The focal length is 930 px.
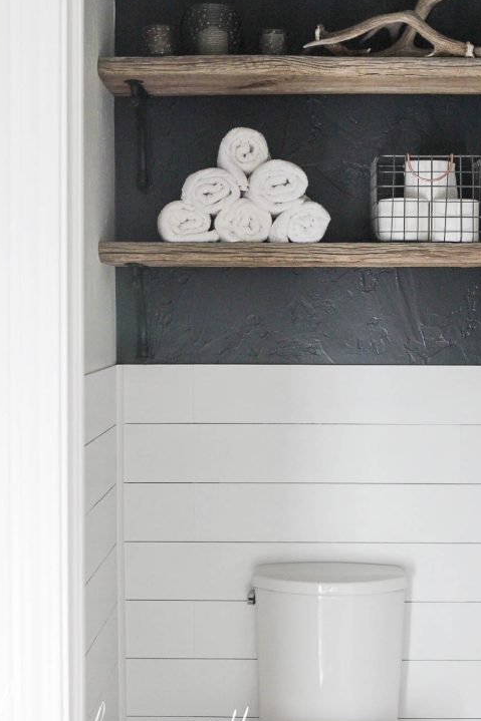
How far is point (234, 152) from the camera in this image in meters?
2.01

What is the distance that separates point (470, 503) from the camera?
7.30 feet

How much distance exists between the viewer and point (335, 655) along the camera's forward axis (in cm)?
208

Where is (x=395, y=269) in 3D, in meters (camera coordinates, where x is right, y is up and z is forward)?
(0.37, 0.22, 2.21)

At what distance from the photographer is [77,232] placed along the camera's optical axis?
109 centimetres

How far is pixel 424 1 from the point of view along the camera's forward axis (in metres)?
2.01

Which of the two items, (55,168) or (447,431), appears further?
(447,431)

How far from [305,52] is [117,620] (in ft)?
4.63

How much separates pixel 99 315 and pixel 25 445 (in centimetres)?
101

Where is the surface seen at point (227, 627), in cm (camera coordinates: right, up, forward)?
(-3, -64, 226)

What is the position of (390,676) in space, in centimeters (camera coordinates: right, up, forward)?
(34, -72, 212)

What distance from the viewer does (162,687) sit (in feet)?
7.46

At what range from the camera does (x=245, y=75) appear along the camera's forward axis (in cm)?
196

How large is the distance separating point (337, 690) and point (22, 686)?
1192mm

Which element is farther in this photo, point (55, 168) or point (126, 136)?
point (126, 136)

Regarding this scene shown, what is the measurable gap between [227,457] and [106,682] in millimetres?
568

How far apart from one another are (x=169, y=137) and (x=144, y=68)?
0.27 metres

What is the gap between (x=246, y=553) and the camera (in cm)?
225

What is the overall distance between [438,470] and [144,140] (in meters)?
1.05

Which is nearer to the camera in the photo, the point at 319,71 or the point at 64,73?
the point at 64,73

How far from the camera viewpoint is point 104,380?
206 centimetres
